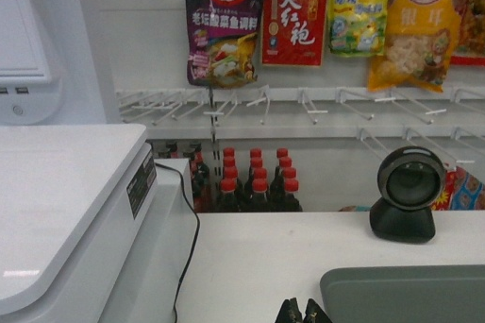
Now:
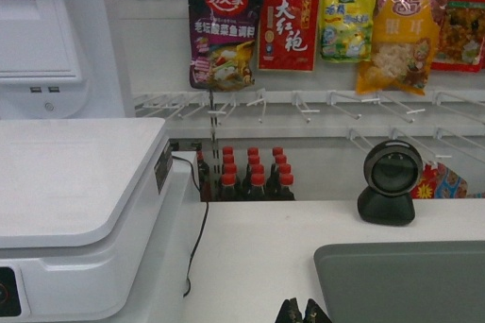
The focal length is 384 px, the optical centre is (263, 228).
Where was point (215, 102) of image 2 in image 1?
[215, 100]
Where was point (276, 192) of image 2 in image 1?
[280, 197]
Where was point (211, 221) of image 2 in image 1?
[205, 237]
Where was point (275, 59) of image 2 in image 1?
[280, 53]
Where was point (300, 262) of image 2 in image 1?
[305, 287]
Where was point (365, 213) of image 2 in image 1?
[379, 229]
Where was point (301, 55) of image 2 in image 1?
[308, 48]
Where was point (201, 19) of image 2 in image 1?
[199, 10]
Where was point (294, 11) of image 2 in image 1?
[301, 1]
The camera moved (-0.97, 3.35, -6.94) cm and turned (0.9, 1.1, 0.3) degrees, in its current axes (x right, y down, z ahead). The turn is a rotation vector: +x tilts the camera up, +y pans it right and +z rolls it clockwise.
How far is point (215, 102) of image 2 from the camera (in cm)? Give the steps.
Same point in image 1: (215, 100)
Lens distortion: small
With the camera's turn undone = (215, 100) rotated by (-0.9, -1.1, -0.3) degrees = (207, 107)
Disparity in x = 207 − 215 = -8 px, too small to triangulate
Estimated depth ≈ 103.6 cm
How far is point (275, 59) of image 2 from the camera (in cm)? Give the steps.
Same point in image 1: (280, 53)
Lens distortion: small
With the camera's turn undone = (280, 53) rotated by (-0.9, -1.1, -0.3) degrees = (272, 60)
Disparity in x = 272 − 275 = -3 px, too small to triangulate
Estimated depth ≈ 97.1 cm
